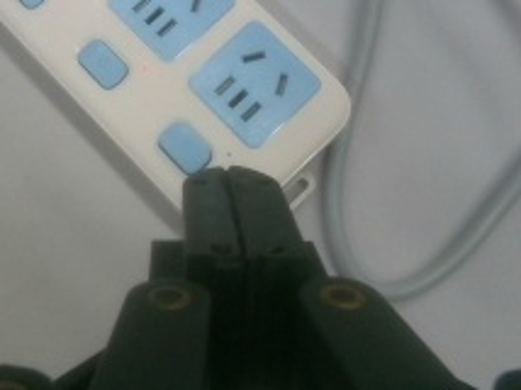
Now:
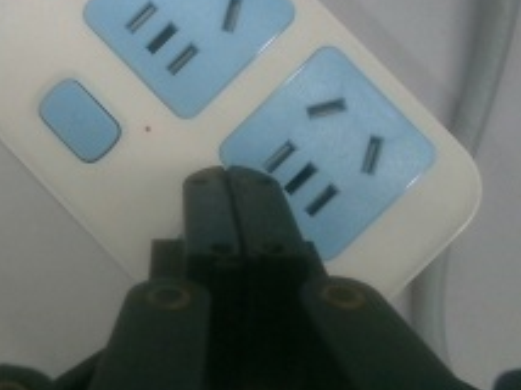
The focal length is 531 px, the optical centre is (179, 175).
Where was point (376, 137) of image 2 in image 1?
[284, 74]
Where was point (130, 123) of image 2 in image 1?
[133, 65]
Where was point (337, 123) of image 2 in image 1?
[260, 65]
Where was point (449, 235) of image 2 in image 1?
[330, 133]
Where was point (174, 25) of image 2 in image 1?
[162, 8]
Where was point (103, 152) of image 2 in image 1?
[116, 83]
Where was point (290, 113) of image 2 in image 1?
[232, 59]
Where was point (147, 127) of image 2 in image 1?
[144, 68]
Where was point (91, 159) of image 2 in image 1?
[109, 87]
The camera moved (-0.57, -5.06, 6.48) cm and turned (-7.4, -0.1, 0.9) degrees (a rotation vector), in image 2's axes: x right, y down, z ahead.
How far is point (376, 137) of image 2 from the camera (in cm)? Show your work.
In image 1: (284, 74)
Lens distortion: small
Corrected for the turn = (284, 74) rotated by (7.4, 0.1, -0.9) degrees = (286, -1)
Parallax in y = -1 - 137 = -138 px
Pixels from centre = -1 - 175 = -176 px
Depth = (focal length × move down - pixels from centre × move ahead) / parallax = (531 × (-5.06) - (-176) × 6.48) / (-138) = (-2686.86 - (-1140.48)) / (-138) = -1546.38 / (-138) = 11.2 cm
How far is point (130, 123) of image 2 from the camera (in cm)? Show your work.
In image 1: (133, 65)
Lens distortion: small
Corrected for the turn = (133, 65) rotated by (7.4, 0.1, -0.9) degrees = (130, -8)
Parallax in y = -8 - 123 = -131 px
Pixels from centre = -8 - 175 = -183 px
Depth = (focal length × move down - pixels from centre × move ahead) / parallax = (531 × (-5.06) - (-183) × 6.48) / (-131) = (-2686.86 - (-1185.84)) / (-131) = -1501.02 / (-131) = 11.5 cm
